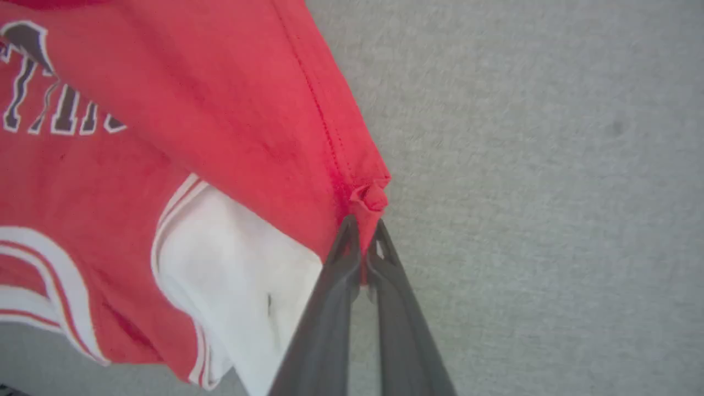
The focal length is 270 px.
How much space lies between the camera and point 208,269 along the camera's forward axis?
0.389ft

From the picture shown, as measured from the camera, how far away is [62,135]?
0.486 ft

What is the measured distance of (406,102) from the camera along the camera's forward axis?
0.148 meters

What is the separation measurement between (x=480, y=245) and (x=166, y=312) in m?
0.168

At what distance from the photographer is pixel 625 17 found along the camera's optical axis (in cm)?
15.4

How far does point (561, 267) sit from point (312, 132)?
0.474 ft

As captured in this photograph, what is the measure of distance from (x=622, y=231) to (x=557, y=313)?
0.184 feet

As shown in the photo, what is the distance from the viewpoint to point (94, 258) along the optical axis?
14.3cm

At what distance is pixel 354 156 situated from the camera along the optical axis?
0.444 ft

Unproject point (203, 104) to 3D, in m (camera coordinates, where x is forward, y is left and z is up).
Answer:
(0.140, 0.077, 0.048)

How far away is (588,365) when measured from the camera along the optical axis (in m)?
0.132

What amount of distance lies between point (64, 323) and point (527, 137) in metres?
0.269

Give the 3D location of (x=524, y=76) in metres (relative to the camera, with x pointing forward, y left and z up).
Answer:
(0.147, -0.097, 0.067)

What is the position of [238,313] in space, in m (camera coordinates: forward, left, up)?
(0.119, 0.050, -0.052)

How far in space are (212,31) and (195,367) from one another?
0.577 ft

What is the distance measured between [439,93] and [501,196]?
0.064 m

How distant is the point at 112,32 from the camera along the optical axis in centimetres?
14.6

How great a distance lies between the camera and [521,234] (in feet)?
0.452
